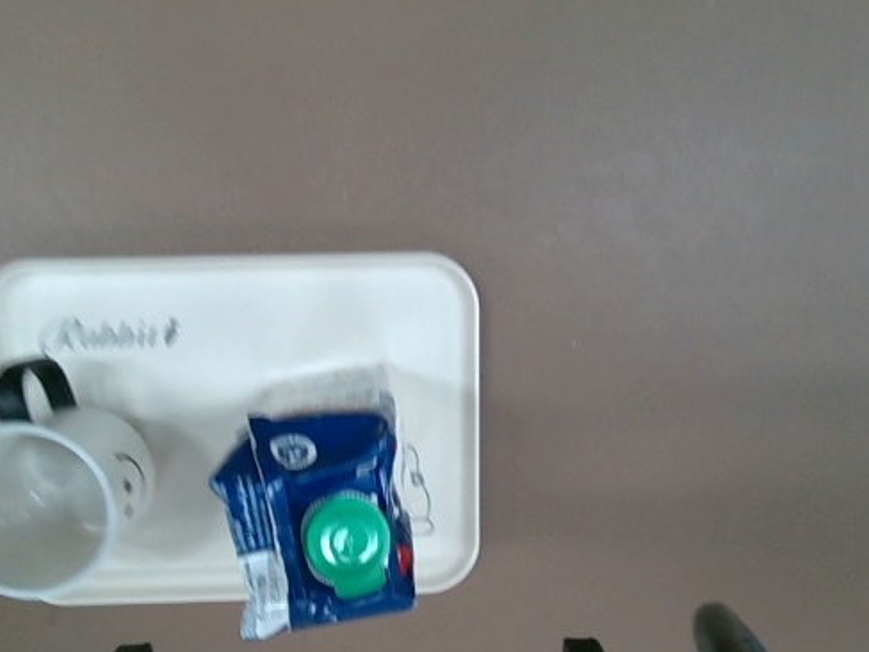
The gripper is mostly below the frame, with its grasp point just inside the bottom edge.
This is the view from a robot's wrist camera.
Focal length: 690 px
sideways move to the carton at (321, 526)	2 cm to the left
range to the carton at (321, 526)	25 cm
